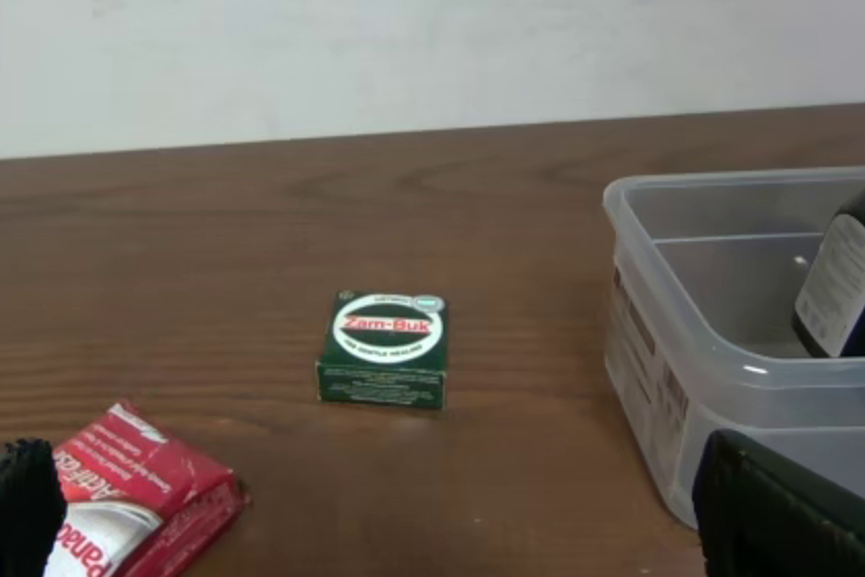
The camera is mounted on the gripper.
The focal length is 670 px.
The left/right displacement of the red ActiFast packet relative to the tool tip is 3 inches left.
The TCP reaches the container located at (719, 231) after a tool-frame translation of 7 inches right, 3 inches down and 9 inches forward.
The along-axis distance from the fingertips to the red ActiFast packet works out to 4 inches.
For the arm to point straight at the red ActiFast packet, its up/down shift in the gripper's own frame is 5 inches down.
